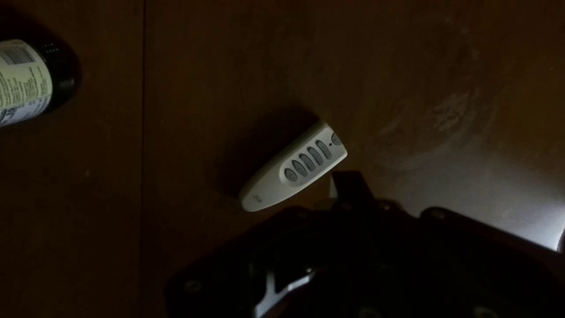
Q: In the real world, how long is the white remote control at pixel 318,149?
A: Roughly 13.7cm.
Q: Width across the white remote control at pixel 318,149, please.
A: Roughly 5.0cm.
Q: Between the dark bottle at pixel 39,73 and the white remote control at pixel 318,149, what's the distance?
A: Roughly 25.4cm.
